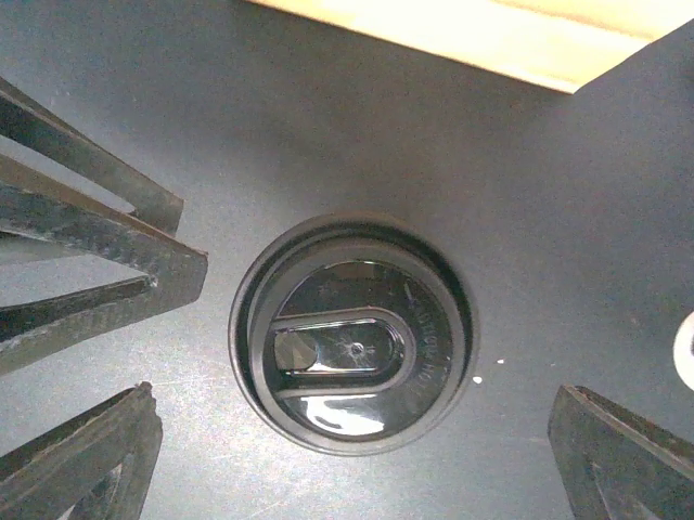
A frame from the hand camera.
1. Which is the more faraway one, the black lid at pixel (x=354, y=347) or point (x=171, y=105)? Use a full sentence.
Comparing the black lid at pixel (x=354, y=347) with point (x=171, y=105), the object at greater depth is point (x=171, y=105).
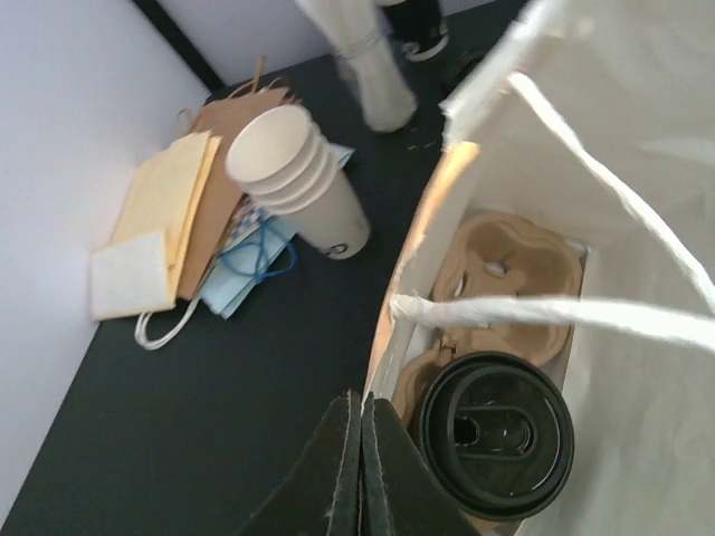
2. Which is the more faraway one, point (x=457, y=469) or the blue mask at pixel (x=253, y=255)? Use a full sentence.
Comparing point (x=457, y=469) with the blue mask at pixel (x=253, y=255), the object at greater depth is the blue mask at pixel (x=253, y=255).
